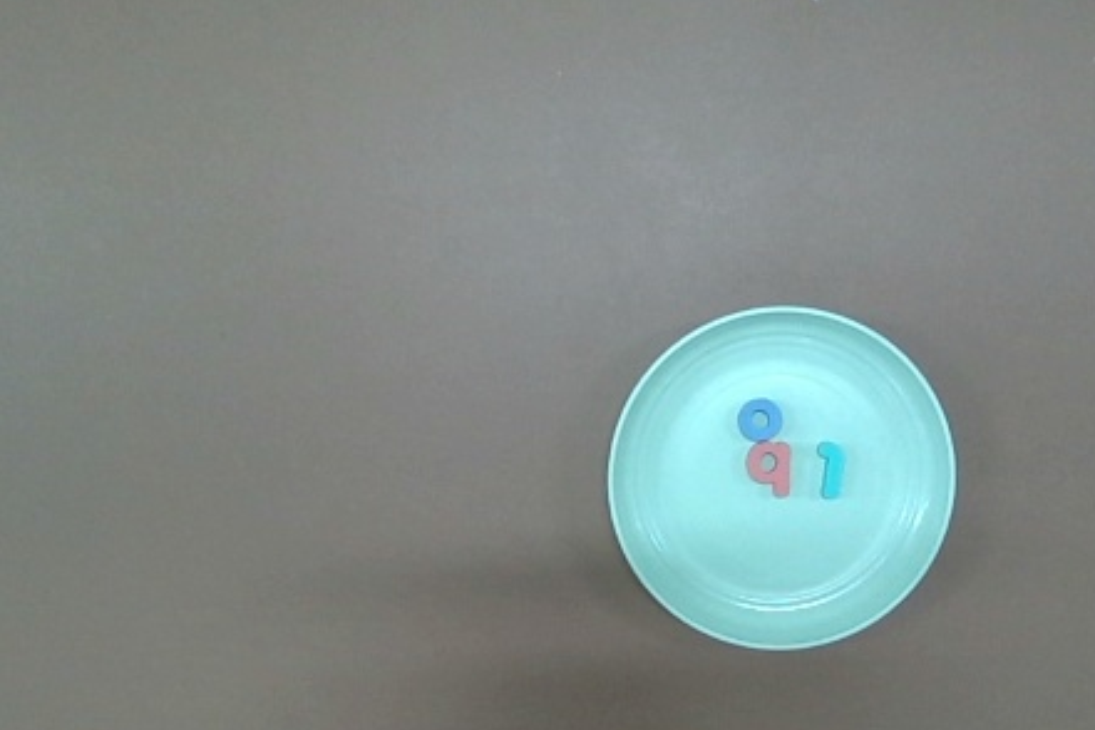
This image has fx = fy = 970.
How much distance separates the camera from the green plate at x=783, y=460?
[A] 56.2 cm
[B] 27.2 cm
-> A
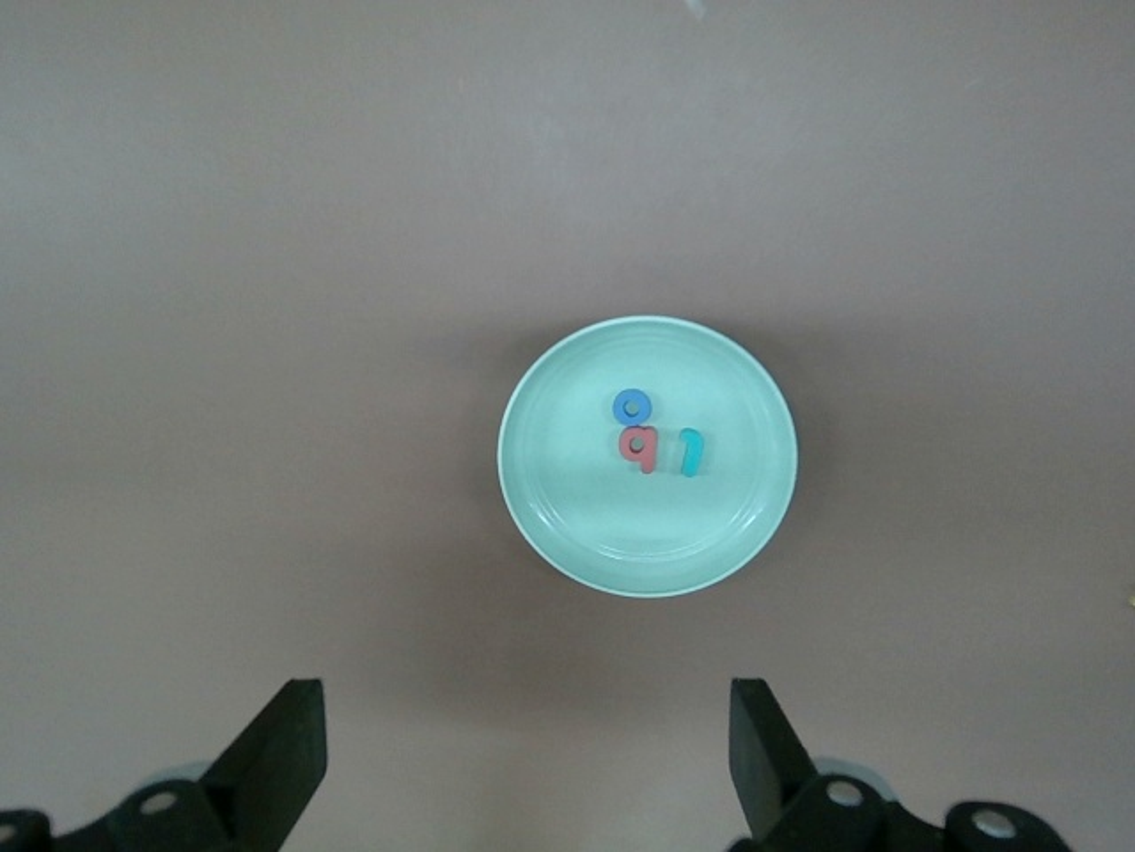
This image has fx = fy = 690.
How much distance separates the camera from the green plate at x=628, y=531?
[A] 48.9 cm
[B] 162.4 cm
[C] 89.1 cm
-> A
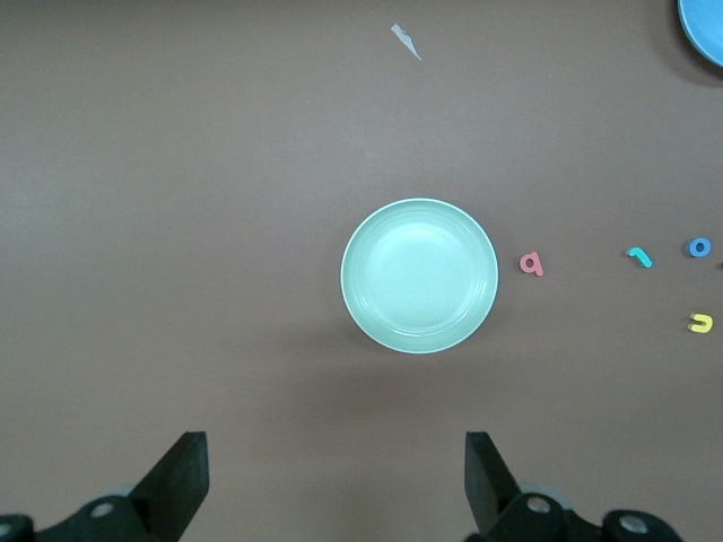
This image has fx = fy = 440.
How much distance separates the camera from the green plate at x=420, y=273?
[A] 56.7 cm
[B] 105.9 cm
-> A
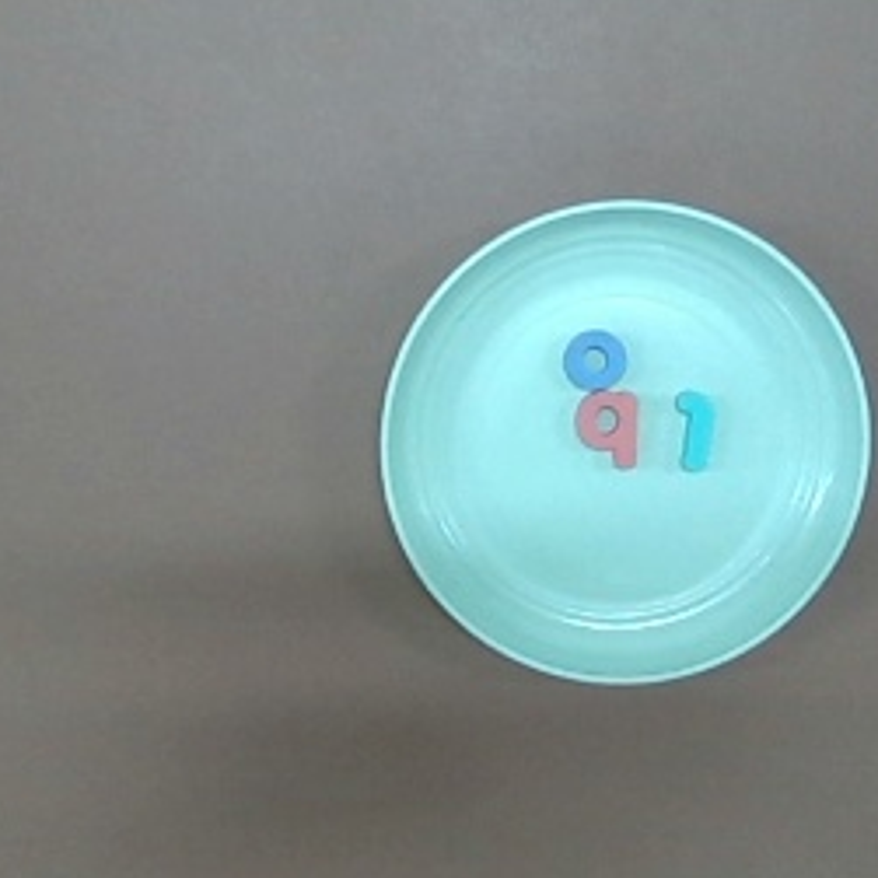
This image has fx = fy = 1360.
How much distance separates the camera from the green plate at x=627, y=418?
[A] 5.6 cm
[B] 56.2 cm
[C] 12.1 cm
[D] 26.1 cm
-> B
